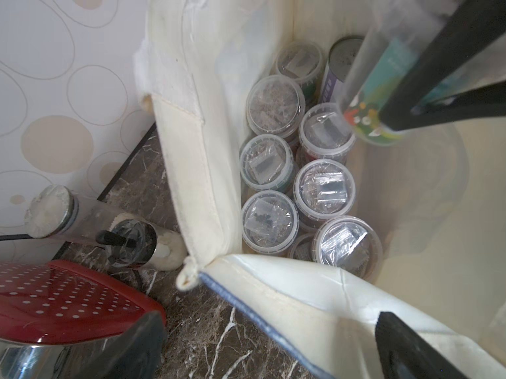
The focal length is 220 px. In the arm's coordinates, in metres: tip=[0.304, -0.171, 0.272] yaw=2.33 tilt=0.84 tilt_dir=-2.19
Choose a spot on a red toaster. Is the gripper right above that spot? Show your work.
Red toaster: at (42, 297)
Going straight down, the gripper lands at: (274, 318)
Offset right in the image: about -0.301 m
Offset up in the image: about 0.002 m
Image right, in the arm's axes = (cos(yaw), sin(yaw)) = (cos(2.33), sin(2.33)) = (-0.688, 0.725)
Image up, in the arm's axes = (-sin(yaw), cos(yaw)) = (-0.725, -0.688)
Move = offset right * image right + offset up * image up = -0.301 * (-0.688, 0.725) + 0.002 * (-0.725, -0.688) = (0.206, -0.220) m
Target = tip + move = (0.304, -0.171) + (0.206, -0.220) = (0.510, -0.391) m
Distance to move = sqrt(0.206^2 + (-0.220)^2) = 0.301 m
Lined up (within 0.02 m)? 0.301 >= 0.02, so no
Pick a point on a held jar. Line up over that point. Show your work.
Held jar: at (367, 113)
Going straight down, the gripper lands at: (274, 318)
Offset right in the image: about 0.054 m
Offset up in the image: about 0.098 m
Image right, in the arm's axes = (cos(yaw), sin(yaw)) = (cos(2.33), sin(2.33)) = (-0.688, 0.725)
Image up, in the arm's axes = (-sin(yaw), cos(yaw)) = (-0.725, -0.688)
Move = offset right * image right + offset up * image up = 0.054 * (-0.688, 0.725) + 0.098 * (-0.725, -0.688) = (-0.108, -0.028) m
Target = tip + move = (0.304, -0.171) + (-0.108, -0.028) = (0.196, -0.199) m
Distance to move = sqrt((-0.108)^2 + (-0.028)^2) = 0.112 m
Lined up to begin with (within 0.02 m)? 0.112 >= 0.02, so no
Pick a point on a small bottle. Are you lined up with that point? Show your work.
Small bottle: at (127, 239)
Going straight down, the gripper lands at: (274, 318)
Offset right in the image: about -0.230 m
Offset up in the image: about 0.068 m
Image right, in the arm's axes = (cos(yaw), sin(yaw)) = (cos(2.33), sin(2.33)) = (-0.688, 0.725)
Image up, in the arm's axes = (-sin(yaw), cos(yaw)) = (-0.725, -0.688)
Move = offset right * image right + offset up * image up = -0.230 * (-0.688, 0.725) + 0.068 * (-0.725, -0.688) = (0.109, -0.214) m
Target = tip + move = (0.304, -0.171) + (0.109, -0.214) = (0.413, -0.385) m
Distance to move = sqrt(0.109^2 + (-0.214)^2) = 0.240 m
Lined up (within 0.02 m)? 0.240 >= 0.02, so no
